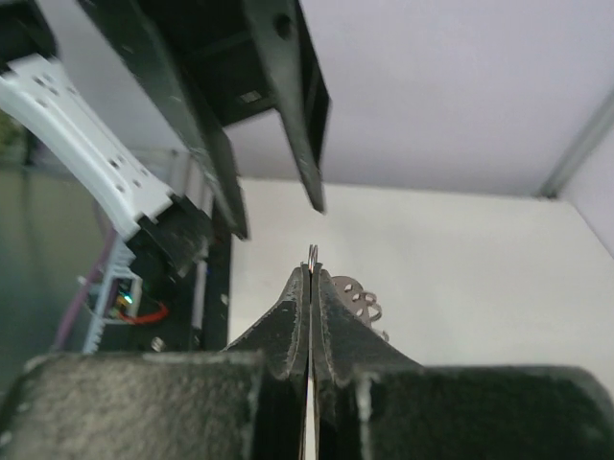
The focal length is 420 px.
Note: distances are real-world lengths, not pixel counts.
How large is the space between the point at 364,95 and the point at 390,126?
0.287ft

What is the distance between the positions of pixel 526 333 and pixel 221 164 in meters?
0.584

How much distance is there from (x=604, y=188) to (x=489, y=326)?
0.422 metres

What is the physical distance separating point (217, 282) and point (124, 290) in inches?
4.73

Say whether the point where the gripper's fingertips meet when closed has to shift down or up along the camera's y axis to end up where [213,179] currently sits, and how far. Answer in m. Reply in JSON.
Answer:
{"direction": "up", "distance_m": 0.039}

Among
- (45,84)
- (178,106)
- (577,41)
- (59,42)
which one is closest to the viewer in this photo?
(178,106)

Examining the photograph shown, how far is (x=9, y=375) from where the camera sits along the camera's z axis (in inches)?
17.75

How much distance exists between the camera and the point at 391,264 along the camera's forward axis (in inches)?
25.94

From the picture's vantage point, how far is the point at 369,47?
25.82 inches

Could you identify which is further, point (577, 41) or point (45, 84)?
point (577, 41)

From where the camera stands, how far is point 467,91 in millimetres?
724

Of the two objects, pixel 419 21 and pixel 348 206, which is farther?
pixel 348 206

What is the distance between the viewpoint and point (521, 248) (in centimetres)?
73.6

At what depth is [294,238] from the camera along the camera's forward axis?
0.666m

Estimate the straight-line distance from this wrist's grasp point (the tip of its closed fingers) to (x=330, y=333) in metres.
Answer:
0.063

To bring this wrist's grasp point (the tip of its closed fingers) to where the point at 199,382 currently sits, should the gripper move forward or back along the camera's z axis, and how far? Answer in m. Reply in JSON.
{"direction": "back", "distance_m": 0.117}

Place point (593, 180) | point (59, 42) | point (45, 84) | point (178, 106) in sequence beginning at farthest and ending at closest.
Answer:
point (593, 180)
point (59, 42)
point (45, 84)
point (178, 106)

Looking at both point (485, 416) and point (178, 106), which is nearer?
point (485, 416)

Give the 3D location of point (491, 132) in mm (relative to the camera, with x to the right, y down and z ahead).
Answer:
(358, -189, 791)

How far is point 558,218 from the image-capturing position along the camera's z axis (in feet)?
2.682

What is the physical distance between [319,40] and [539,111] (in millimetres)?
443

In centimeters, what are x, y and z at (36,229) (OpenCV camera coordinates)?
(-38.4, -0.1, 59.2)

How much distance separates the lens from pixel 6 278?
1.738ft

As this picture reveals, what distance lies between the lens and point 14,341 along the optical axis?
47.7 centimetres

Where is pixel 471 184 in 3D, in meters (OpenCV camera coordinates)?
(0.356, -0.099, 0.886)

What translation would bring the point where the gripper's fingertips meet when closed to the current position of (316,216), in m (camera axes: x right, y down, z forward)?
(0.015, -0.041, 0.560)

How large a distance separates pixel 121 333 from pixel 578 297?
0.696 metres
